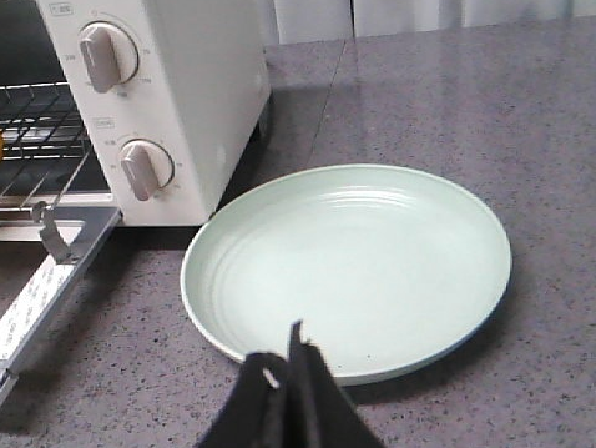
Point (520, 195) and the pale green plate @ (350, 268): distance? 13.9cm
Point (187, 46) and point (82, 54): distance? 7.1cm
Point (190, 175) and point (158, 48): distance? 8.3cm
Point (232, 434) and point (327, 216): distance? 35.7cm
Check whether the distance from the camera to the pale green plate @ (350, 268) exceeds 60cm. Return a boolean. false
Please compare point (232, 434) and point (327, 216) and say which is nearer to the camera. point (232, 434)
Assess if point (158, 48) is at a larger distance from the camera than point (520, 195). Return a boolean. false
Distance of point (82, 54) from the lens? 32.8cm
